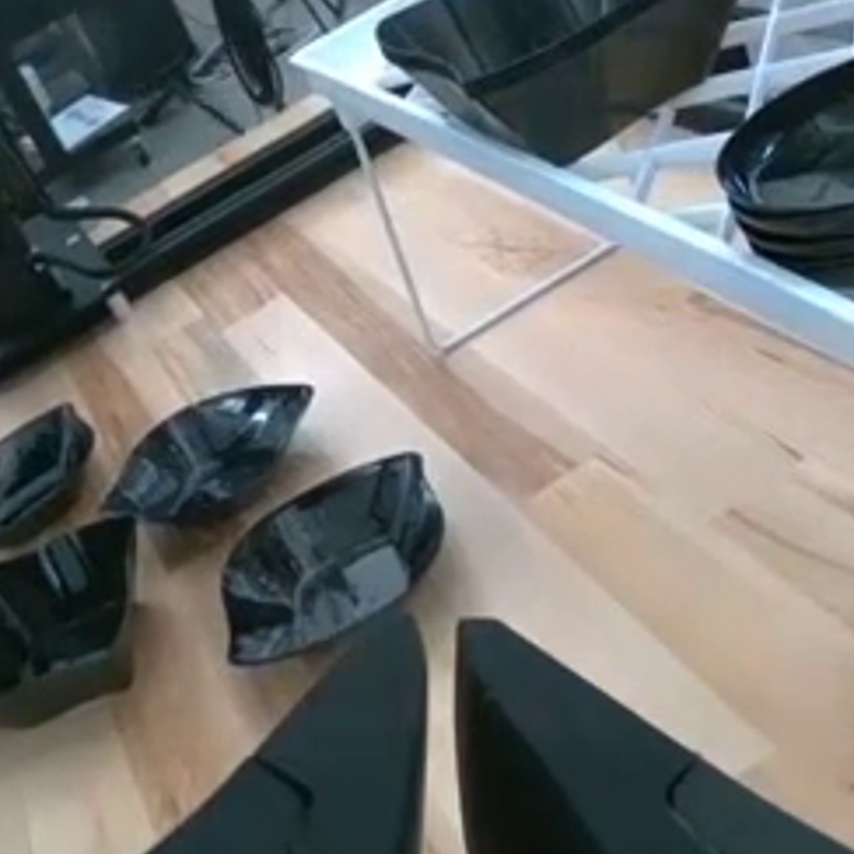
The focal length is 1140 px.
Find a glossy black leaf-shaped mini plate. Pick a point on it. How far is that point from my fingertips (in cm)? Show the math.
Where the fingertips would meet: pixel (439, 663), depth ~ 10.9 cm
Glossy black leaf-shaped mini plate: pixel (323, 565), depth ~ 42.6 cm
Forward = object depth - fingertip depth = 42.6 - 10.9 = 31.7 cm
Right of the fingertips ~ -1.3 cm
Down from the fingertips ~ 1.7 cm
Distance = sqrt(forward**2 + right**2 + down**2) = sqrt(31.7**2 + (-1.3)**2 + 1.7**2) = 31.8 cm
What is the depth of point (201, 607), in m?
0.465
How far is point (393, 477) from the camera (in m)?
0.443
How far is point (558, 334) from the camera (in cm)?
50.5
